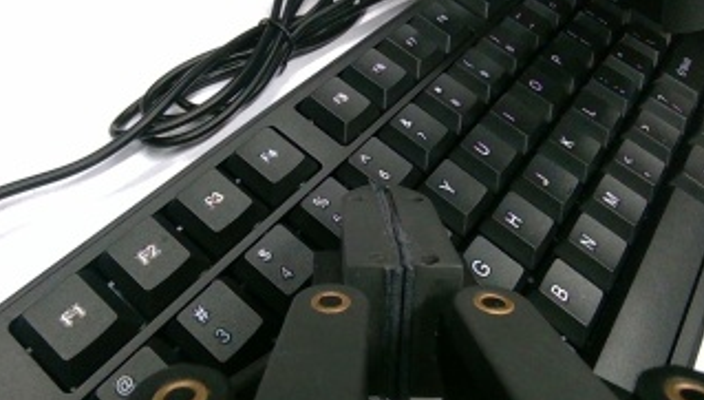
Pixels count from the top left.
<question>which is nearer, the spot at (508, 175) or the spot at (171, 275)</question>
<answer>spot at (171, 275)</answer>
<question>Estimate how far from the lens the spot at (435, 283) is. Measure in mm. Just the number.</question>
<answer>74</answer>
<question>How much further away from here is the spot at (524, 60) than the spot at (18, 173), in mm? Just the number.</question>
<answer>38</answer>
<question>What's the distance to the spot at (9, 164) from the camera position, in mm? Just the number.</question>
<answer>131</answer>
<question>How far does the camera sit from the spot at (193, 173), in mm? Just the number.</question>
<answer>118</answer>
